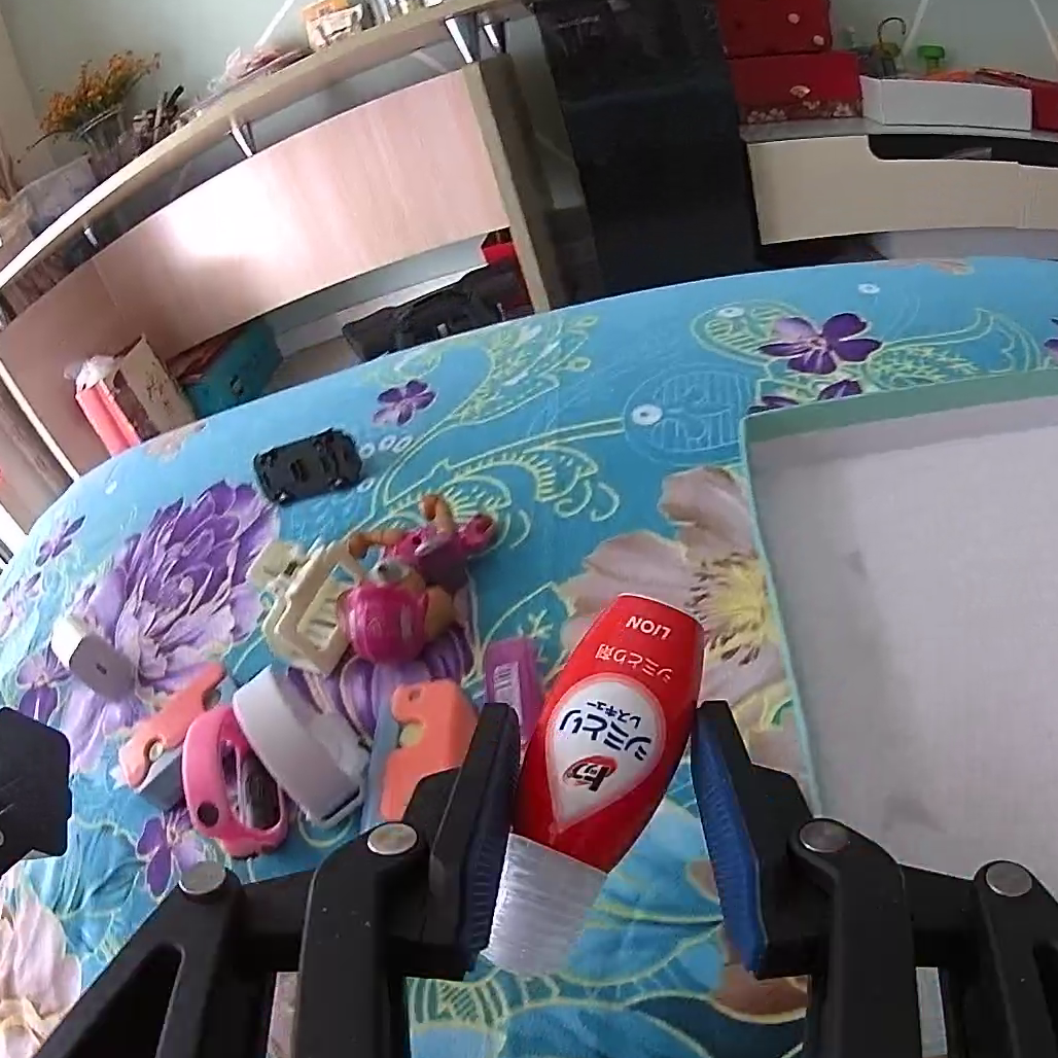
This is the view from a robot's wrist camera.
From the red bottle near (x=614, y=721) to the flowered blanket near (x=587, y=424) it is 23 cm.
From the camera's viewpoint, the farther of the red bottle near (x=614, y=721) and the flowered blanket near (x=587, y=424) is the flowered blanket.
